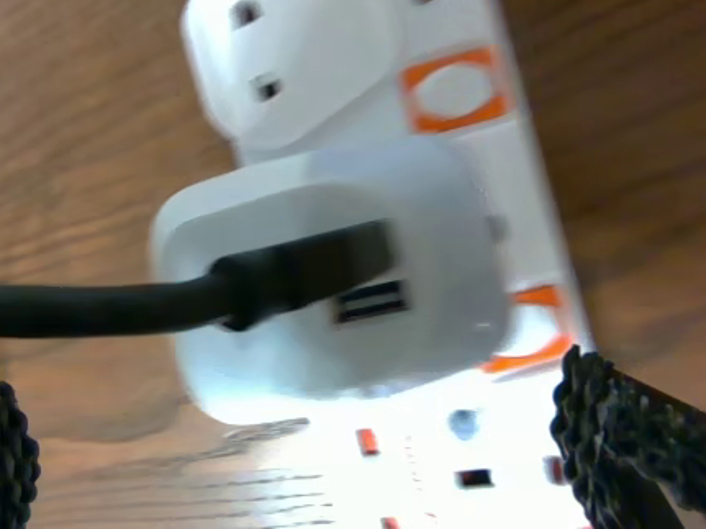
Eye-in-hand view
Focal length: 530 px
1. In which direction and by how much should the end effector translate sideways to align with the white adapter at (384, 339) in millimetres?
right by 19
2. Where does the white adapter at (384, 339) lie vertically with respect to the gripper's line of approach, according to the wrist camera in millimetres?
up by 17
